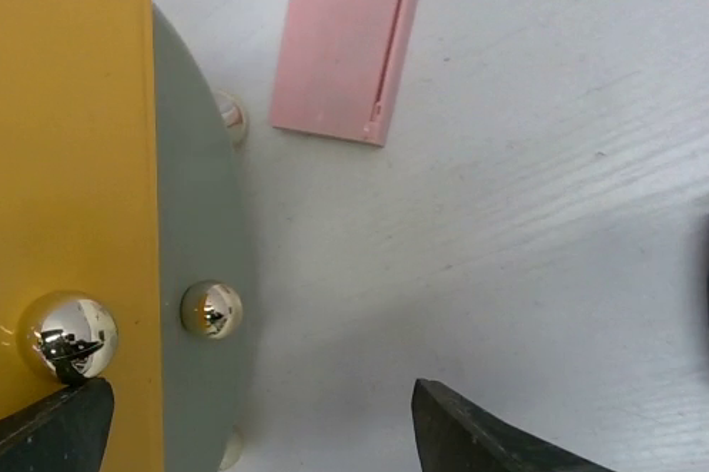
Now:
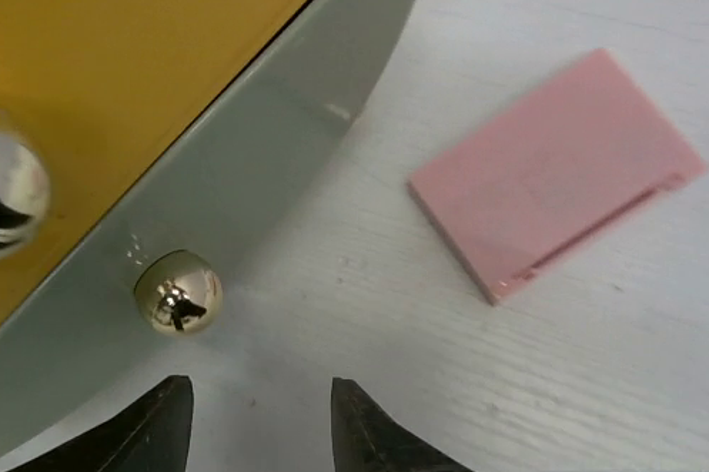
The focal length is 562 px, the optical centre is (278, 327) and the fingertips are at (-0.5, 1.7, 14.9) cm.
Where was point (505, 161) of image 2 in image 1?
[308, 58]
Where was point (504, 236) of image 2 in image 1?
[345, 100]
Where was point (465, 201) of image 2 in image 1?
[307, 105]
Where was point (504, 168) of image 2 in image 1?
[311, 62]
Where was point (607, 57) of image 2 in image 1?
out of view
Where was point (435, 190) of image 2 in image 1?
[288, 115]
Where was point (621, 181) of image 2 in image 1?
out of view
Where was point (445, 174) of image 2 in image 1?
[285, 101]
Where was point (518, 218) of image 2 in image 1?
[344, 82]
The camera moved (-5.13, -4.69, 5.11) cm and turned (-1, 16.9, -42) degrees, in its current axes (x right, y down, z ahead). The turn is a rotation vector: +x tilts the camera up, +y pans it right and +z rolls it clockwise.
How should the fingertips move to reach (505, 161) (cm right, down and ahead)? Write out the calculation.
In image 1: (308, 58)
Lens distortion: small
Without the rotation = (308, 58) rotated by (1, -16.9, 42) degrees = (331, 83)
Parallax in x = 331 - 505 = -174 px
Pixels from centre = 331 - 278 = 53 px
Depth = (focal length * move right - pixels from centre * move ahead) / parallax = (562 * (-5.13) - 53 * 5.11) / (-174) = (-2883.06 - 270.83) / (-174) = -3153.89 / (-174) = 18.1 cm
Right of the camera = (x - centre x) * depth / focal length = (505 - 278) * 18.1 / 562 = 7.3 cm
Down from the camera = (y - centre y) * depth / focal length = (161 - 327) * 18.1 / 562 = -5.3 cm
From the fingertips = (right, down, depth) - fingertips = (7.3, -5.3, 18.1) - (-0.5, 1.7, 14.9) = (7.8, -7.0, 3.2) cm
If I closed now, would that point be between the fingertips? no
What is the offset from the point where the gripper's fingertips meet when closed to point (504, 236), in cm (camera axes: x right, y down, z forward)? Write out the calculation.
In image 1: (345, 100)
Lens distortion: small
Without the rotation = (345, 100) rotated by (1, -16.9, 42) degrees = (328, 140)
Parallax in x = 328 - 504 = -176 px
Pixels from centre = 328 - 278 = 50 px
Depth = (focal length * move right - pixels from centre * move ahead) / parallax = (562 * (-5.13) - 50 * 5.11) / (-176) = (-2883.06 - 255.5) / (-176) = -3138.56 / (-176) = 17.8 cm
Right of the camera = (x - centre x) * depth / focal length = (504 - 278) * 17.8 / 562 = 7.2 cm
Down from the camera = (y - centre y) * depth / focal length = (236 - 327) * 17.8 / 562 = -2.9 cm
From the fingertips = (right, down, depth) - fingertips = (7.2, -2.9, 17.8) - (-0.5, 1.7, 14.9) = (7.7, -4.6, 2.9) cm
If I closed now, would that point be between the fingertips? no
